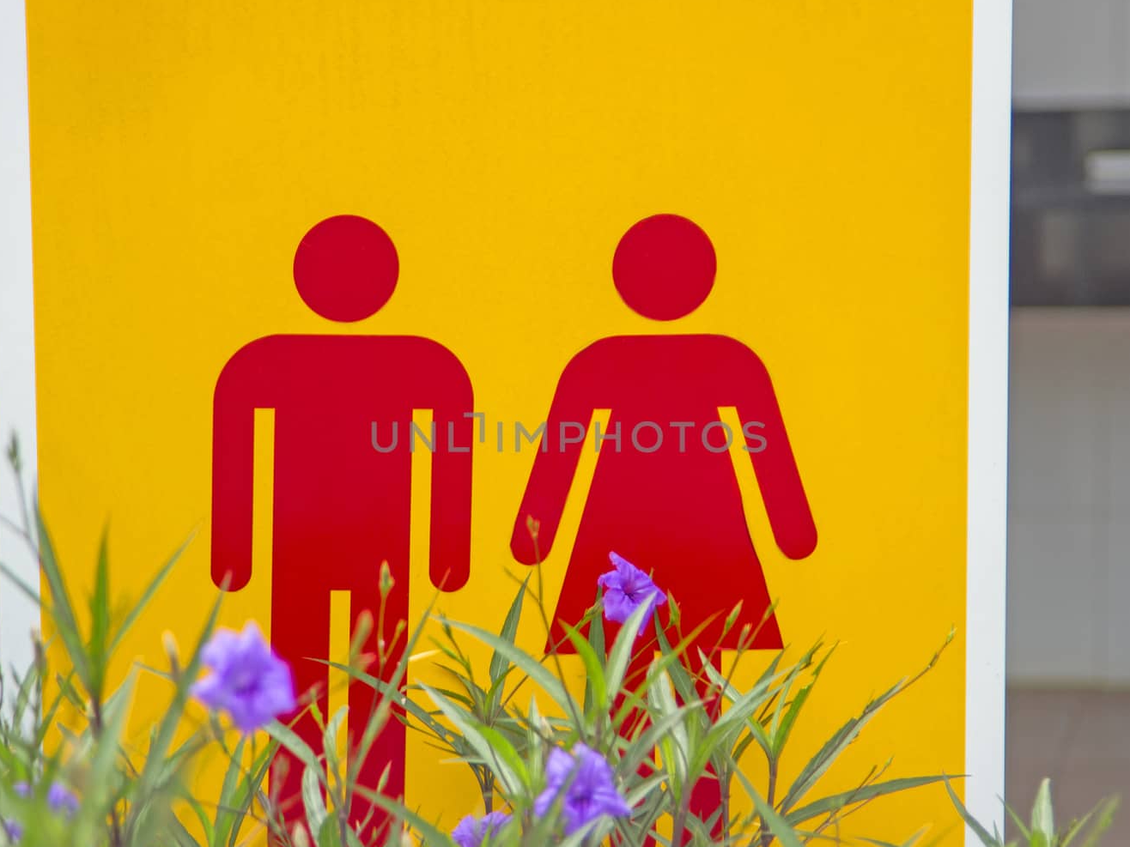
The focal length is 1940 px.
**Question:** Quick check: how far is the green leaf seen at (99,622) from the purple flower seen at (245,678)? Answer in a sentence.
**Answer:** The Euclidean distance from the green leaf seen at (99,622) to the purple flower seen at (245,678) measures 7.1 cm.

**Question:** Tell me how wide the purple flower seen at (245,678) is. Answer in a sentence.
**Answer:** Edge to edge, the purple flower seen at (245,678) spans 4.5 cm.

**Question:** Tell me the distance from the viewpoint to the green leaf seen at (99,622). Answer in a sentence.
**Answer:** The depth of the green leaf seen at (99,622) is 86.1 cm.

**Question:** Depth of the purple flower seen at (245,678) from the viewer? Answer in a sentence.
**Answer:** The depth of the purple flower seen at (245,678) is 85.2 cm.

